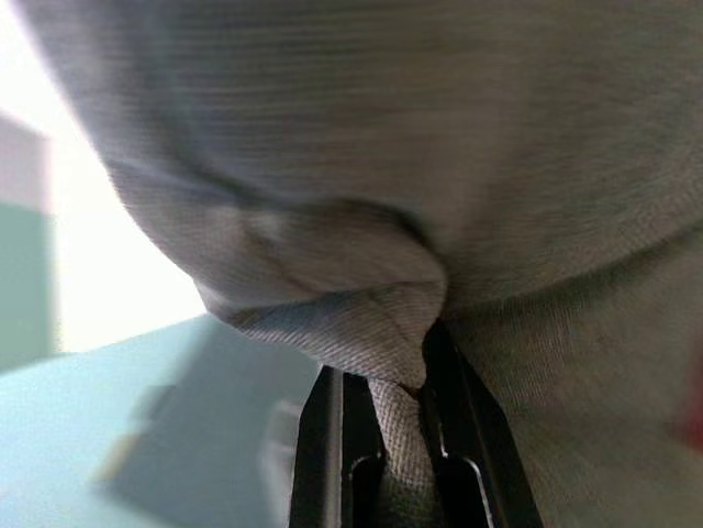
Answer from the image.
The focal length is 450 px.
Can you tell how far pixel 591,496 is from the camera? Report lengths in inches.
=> ~3.8 inches.
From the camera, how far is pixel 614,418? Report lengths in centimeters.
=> ~9.7 centimeters.
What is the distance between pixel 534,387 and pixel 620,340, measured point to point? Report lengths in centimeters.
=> ~2.0 centimeters.
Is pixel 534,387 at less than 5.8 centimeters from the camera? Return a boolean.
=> False
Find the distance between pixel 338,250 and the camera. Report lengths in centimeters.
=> ~6.4 centimeters.
